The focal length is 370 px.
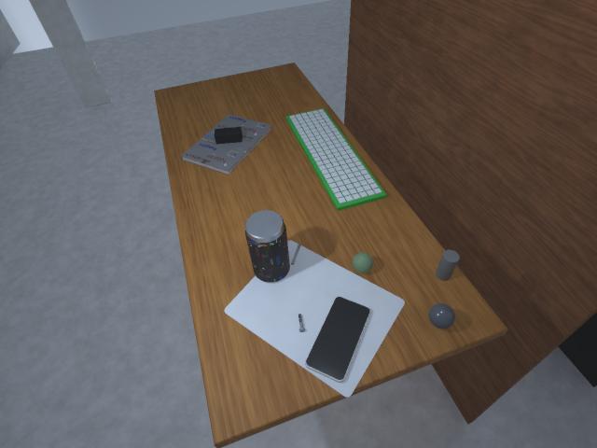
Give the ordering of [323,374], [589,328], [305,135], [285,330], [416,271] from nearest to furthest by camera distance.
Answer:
[323,374] → [285,330] → [416,271] → [305,135] → [589,328]

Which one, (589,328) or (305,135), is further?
(589,328)

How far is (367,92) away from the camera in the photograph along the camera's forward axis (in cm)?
143.4

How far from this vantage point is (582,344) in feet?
4.806

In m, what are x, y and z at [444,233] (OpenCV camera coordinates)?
(0.478, 0.032, 1.200)

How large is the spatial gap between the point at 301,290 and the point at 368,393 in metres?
0.980

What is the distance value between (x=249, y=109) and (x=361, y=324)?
2.730 feet

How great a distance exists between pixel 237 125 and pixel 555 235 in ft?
2.903

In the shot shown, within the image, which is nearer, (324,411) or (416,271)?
(416,271)

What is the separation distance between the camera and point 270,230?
26.06 inches

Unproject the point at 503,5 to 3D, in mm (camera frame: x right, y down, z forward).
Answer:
(426, -455, 763)

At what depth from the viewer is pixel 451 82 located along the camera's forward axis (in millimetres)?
975

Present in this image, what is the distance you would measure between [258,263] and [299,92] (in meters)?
0.787

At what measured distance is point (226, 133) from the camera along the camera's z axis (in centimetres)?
105.1

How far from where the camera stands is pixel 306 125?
1111 mm

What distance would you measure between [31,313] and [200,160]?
57.28 inches

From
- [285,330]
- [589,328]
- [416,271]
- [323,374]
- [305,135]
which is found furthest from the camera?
[589,328]

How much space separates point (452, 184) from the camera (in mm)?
1087

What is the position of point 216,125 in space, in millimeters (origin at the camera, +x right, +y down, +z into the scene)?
(-254, -306, 1139)

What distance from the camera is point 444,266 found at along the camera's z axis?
713 millimetres

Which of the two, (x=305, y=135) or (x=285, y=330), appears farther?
(x=305, y=135)

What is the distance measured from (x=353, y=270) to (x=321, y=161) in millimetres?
348

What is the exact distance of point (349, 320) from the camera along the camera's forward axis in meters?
0.683
